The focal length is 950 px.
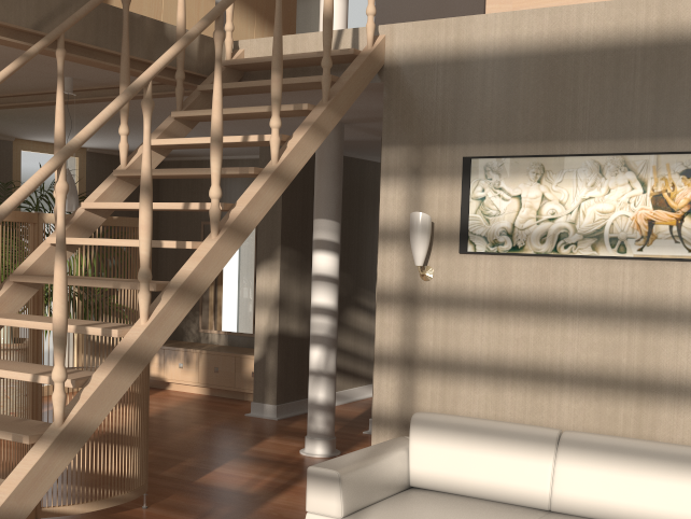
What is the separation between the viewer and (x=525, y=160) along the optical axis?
4.73 metres

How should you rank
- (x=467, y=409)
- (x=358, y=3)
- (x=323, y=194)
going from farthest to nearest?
1. (x=358, y=3)
2. (x=323, y=194)
3. (x=467, y=409)

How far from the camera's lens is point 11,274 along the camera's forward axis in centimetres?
428

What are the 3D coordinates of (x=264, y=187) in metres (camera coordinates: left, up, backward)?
(0.36, 0.31, -4.24)

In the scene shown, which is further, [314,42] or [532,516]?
[314,42]

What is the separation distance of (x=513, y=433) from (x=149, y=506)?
2.26m

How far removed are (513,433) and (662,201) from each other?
1.25m

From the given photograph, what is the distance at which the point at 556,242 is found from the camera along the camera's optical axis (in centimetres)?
464

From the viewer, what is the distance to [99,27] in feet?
15.8

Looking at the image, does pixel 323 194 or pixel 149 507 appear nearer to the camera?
pixel 149 507

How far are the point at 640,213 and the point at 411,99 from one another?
1.34 meters

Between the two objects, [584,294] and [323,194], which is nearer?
[584,294]

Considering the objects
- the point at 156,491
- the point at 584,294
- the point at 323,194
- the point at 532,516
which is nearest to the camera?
the point at 532,516

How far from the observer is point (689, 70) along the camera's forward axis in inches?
171

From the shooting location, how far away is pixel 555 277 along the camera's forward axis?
4655mm

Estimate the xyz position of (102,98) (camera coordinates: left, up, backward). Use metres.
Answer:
(1.53, 1.01, -6.04)

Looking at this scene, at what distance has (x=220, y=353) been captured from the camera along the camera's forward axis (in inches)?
362

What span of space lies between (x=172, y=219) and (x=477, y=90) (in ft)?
19.5

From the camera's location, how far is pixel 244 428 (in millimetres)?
7795

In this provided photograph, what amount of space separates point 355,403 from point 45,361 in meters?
3.00

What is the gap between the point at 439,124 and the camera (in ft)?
16.3

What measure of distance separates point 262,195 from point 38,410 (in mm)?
1650

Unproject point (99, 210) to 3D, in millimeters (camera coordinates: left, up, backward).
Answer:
(1199, 238, -4651)
